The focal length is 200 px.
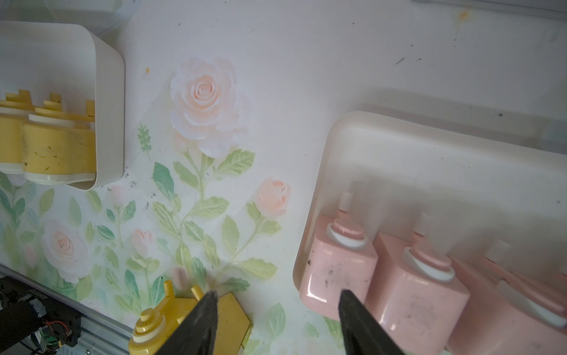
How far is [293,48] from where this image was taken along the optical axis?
0.221 meters

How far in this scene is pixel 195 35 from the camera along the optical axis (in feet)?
0.799

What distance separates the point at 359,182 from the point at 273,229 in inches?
4.65

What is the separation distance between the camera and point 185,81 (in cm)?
25.5

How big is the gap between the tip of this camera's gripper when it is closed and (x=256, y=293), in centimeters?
20.7

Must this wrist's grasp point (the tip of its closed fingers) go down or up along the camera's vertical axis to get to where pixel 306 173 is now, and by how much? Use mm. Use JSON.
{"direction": "up", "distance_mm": 64}

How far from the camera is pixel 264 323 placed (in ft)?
0.928

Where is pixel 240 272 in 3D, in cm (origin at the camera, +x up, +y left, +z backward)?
(-11.4, 5.3, -27.9)

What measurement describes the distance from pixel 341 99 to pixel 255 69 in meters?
0.105

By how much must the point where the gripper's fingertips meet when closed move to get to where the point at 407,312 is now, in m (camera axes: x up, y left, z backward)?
(-0.042, -0.101, -0.060)

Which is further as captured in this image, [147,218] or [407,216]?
[147,218]

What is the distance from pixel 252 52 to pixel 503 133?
0.877 feet

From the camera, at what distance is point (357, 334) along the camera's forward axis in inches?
2.88

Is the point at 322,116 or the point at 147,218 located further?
the point at 147,218

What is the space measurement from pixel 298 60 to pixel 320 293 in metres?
0.222

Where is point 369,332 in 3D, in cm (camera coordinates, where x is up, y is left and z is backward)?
(-4.6, -3.1, -6.8)

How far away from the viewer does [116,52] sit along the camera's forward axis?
0.264m

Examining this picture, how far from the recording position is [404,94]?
0.667 feet

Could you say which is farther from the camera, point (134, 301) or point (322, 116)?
point (134, 301)

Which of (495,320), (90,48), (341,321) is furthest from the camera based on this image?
(90,48)

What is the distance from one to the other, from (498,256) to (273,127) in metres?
0.255

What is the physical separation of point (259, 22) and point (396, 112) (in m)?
0.177

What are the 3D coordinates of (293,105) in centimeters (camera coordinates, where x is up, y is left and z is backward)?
(8.6, -1.8, -23.0)

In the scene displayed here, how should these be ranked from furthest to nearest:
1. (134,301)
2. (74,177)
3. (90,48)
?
(134,301) → (90,48) → (74,177)

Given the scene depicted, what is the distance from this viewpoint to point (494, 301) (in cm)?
15.2

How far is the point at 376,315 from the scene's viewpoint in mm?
167

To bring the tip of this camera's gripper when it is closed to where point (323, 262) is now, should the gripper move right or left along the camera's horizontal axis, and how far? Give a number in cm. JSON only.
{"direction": "right", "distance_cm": 3.7}
